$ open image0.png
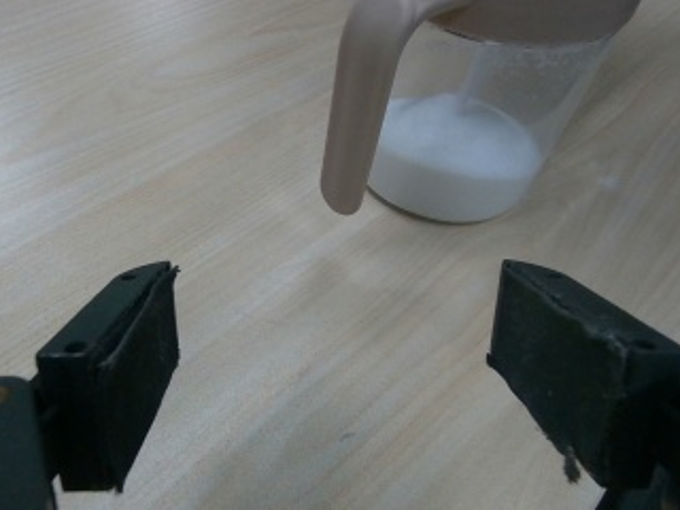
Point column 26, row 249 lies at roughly 16.5 cm from the camera.
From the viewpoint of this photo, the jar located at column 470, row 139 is 16.1 cm away.
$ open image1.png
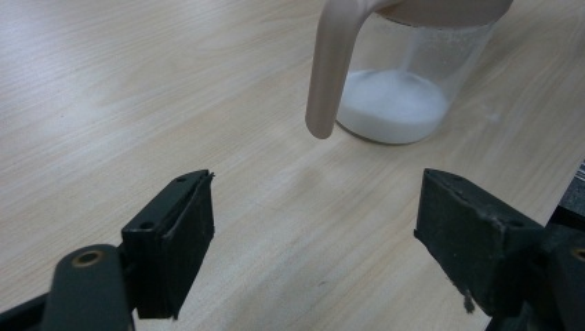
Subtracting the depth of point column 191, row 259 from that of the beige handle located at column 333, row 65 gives 4.7 cm.
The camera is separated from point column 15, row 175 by 16.6 cm.
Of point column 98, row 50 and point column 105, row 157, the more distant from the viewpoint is point column 98, row 50.
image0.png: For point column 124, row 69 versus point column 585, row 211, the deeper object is point column 124, row 69.
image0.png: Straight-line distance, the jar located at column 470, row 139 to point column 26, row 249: 16.7 cm.
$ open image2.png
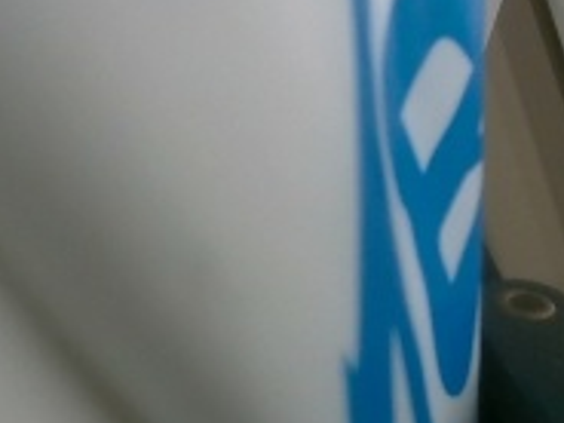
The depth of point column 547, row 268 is 127.1 cm.
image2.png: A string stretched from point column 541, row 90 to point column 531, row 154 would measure 12.4 cm.
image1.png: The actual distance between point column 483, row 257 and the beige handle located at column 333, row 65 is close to 9.0 cm.
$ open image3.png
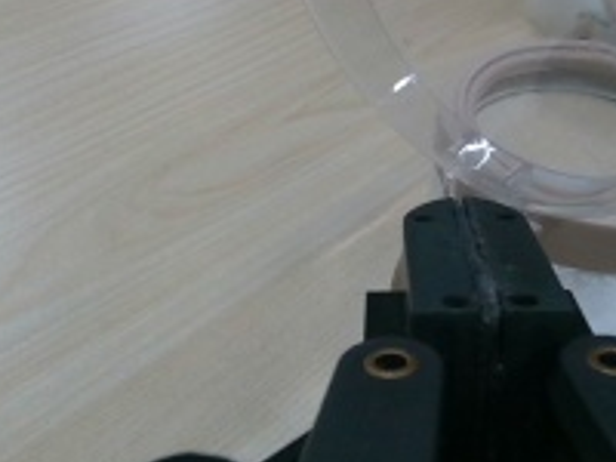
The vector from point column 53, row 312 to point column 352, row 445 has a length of 20.7 cm.
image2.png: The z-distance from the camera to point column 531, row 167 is 126.4 cm.
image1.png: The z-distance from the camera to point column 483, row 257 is 6.8 cm.
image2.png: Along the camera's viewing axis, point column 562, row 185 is 123.6 cm out.
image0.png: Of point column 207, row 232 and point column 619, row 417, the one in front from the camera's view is point column 619, row 417.
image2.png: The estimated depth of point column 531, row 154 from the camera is 126.1 cm.
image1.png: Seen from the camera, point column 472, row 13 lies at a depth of 11.9 cm.
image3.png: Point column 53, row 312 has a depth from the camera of 24.8 cm.
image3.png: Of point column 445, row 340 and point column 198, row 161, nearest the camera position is point column 445, row 340.
